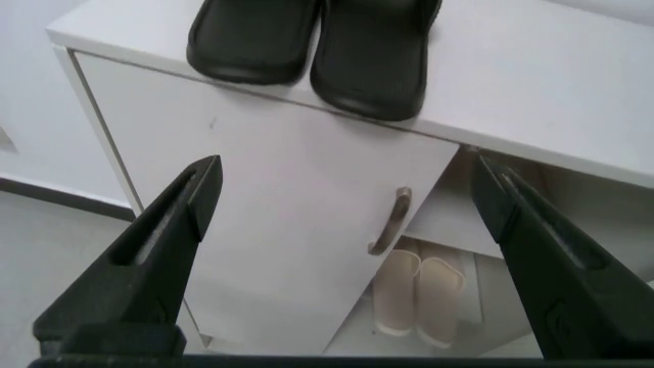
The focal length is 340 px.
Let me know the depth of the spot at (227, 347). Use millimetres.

835 millimetres

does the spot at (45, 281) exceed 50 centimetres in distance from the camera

yes

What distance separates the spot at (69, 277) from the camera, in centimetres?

84 centimetres

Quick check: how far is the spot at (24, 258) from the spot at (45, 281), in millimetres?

90 millimetres

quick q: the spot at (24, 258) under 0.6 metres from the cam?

no

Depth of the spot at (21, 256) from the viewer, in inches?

34 inches

